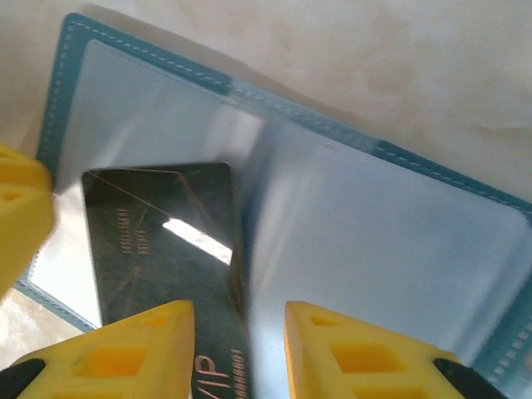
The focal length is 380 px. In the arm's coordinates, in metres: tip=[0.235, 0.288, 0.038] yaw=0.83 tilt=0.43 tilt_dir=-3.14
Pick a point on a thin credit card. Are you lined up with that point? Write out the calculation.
Thin credit card: at (165, 230)
Where the gripper would land: (264, 279)
Error right in the image ≈ -0.029 m
Error up in the image ≈ 0.015 m
Image right, in the arm's axes = (cos(yaw), sin(yaw)) = (cos(0.83), sin(0.83)) = (0.675, 0.738)
Image up, in the arm's axes = (-sin(yaw), cos(yaw)) = (-0.738, 0.675)
Move = error right × image right + error up × image up = -0.029 × (0.675, 0.738) + 0.015 × (-0.738, 0.675) = (-0.031, -0.011) m
Goal = tip + move = (0.235, 0.288) + (-0.031, -0.011) = (0.204, 0.277) m
Length of the move = √((-0.031)² + (-0.011)²) = 0.033 m
Lined up (within 0.02 m)? 0.033 ≥ 0.02, so no
